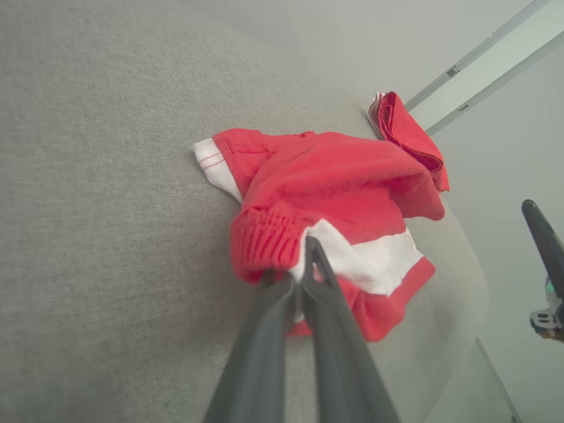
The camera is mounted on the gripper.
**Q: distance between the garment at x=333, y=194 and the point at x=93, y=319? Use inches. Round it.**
Straight line: 5 in.

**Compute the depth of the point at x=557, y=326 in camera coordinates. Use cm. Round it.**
It's about 21 cm away.

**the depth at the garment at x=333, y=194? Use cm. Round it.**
17 cm, roughly.

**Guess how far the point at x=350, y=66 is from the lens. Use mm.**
I'd say 828 mm.

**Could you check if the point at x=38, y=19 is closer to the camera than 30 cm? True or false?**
True

